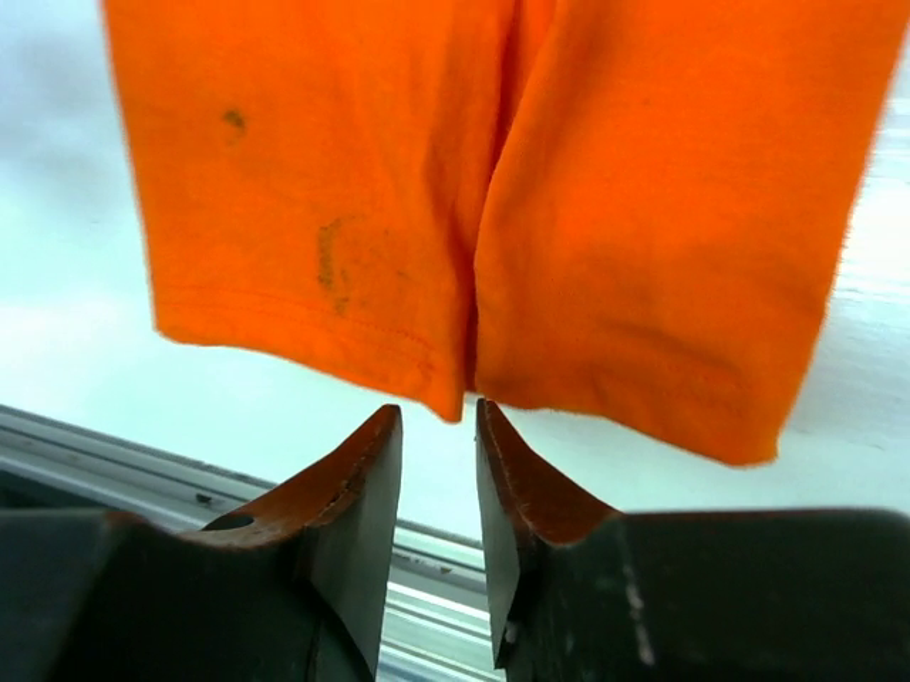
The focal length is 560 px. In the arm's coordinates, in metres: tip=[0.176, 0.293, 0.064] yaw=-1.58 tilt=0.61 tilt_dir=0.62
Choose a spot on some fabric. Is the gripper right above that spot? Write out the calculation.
Fabric: pixel (566, 205)
Where the gripper would land: (473, 377)
Offset right in the picture ≈ 0.025 m
Offset up in the picture ≈ 0.052 m
Picture right, in the arm's axes = (cos(yaw), sin(yaw)) = (cos(-1.58), sin(-1.58)) = (-0.009, -1.000)
Picture up, in the arm's axes = (-sin(yaw), cos(yaw)) = (1.000, -0.009)
Move = offset right × picture right + offset up × picture up = 0.025 × (-0.009, -1.000) + 0.052 × (1.000, -0.009) = (0.052, -0.025) m
New position = tip + move = (0.176, 0.293) + (0.052, -0.025) = (0.228, 0.268) m
Length of the move = √(0.052² + (-0.025)²) = 0.058 m
Lined up (within 0.02 m)? 0.058 ≥ 0.02, so no
